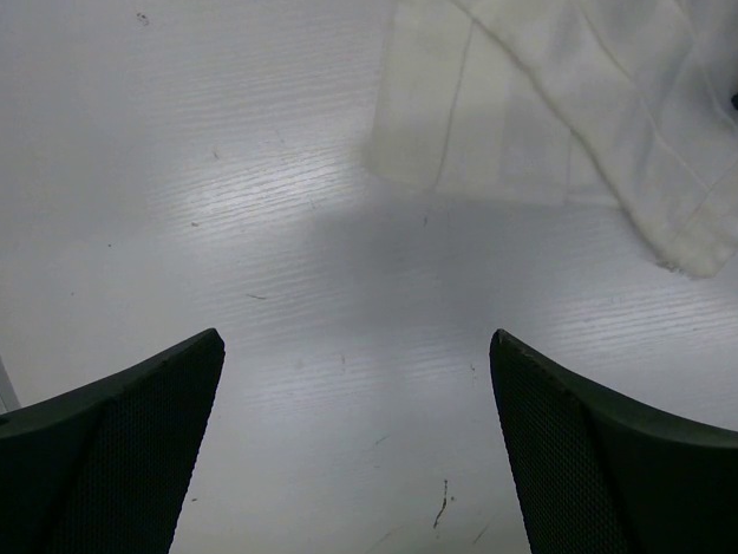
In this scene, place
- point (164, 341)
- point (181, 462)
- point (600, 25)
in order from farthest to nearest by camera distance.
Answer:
point (164, 341) > point (600, 25) > point (181, 462)

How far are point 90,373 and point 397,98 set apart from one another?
0.261 meters

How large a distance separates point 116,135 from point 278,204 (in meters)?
0.101

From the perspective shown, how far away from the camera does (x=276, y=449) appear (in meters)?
0.313

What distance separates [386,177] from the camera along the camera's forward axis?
0.274m

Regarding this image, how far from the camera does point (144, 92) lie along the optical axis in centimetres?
26.4

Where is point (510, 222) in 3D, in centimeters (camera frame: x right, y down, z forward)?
(8.5, -3.3, 27.9)

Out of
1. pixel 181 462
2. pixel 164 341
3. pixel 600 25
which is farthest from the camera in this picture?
pixel 164 341

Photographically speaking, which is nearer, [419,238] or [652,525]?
[652,525]

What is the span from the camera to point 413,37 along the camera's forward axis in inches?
10.17

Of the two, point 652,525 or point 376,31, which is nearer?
point 652,525

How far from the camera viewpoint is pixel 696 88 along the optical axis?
25.9 cm

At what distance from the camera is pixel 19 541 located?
0.067 meters

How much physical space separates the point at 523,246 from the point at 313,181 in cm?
13.3

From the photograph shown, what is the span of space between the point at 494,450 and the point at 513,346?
22.0cm

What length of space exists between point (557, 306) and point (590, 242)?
0.044 metres

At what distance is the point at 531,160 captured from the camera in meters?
0.270

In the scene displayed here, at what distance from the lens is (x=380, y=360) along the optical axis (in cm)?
29.9

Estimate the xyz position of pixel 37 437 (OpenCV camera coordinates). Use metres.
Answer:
(-0.048, 0.023, 0.067)

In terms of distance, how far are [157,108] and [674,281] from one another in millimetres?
328

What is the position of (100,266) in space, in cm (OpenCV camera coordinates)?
(-16.6, -0.7, 28.6)

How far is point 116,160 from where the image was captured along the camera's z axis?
0.893ft
